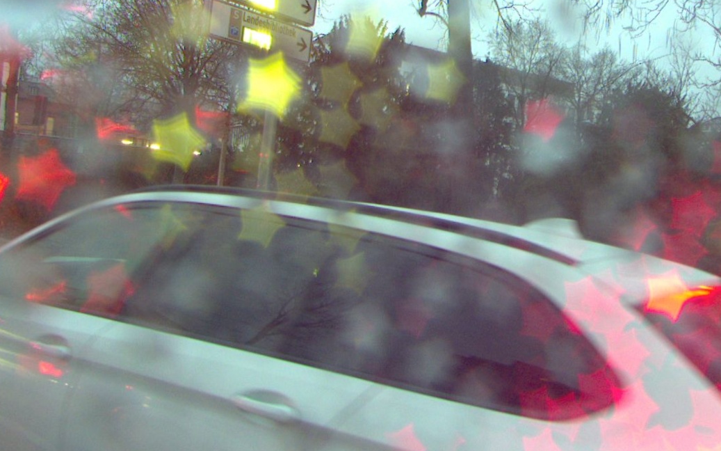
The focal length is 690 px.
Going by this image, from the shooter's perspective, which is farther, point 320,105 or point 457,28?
point 320,105

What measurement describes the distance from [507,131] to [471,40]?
4141 cm

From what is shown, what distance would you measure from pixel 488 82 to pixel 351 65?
1272 cm

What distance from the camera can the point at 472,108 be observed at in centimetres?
1811

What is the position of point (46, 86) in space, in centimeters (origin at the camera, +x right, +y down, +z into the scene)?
(-661, -285, 1544)

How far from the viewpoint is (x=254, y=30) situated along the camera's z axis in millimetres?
9965

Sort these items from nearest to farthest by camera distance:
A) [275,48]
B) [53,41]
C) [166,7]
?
[166,7]
[275,48]
[53,41]

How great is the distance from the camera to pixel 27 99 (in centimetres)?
1527

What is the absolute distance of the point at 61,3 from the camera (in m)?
15.1

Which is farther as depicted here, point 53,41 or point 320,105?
point 320,105

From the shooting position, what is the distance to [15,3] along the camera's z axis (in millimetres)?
14881

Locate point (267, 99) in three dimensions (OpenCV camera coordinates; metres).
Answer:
(-4.21, -5.64, 32.41)

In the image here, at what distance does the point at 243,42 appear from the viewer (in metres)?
9.84

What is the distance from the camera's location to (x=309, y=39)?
419 inches

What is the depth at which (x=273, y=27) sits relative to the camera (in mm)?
10173

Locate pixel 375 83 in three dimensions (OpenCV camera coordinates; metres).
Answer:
(0.84, -6.85, 34.34)

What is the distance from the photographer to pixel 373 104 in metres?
32.1

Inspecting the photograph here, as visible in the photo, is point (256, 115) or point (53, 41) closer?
point (53, 41)

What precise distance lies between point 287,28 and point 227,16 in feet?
3.30

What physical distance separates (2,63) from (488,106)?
94.9 ft

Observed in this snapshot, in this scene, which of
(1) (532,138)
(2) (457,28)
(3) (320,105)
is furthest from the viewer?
(1) (532,138)

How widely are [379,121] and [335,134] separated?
230cm

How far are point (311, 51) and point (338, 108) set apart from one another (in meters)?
22.7
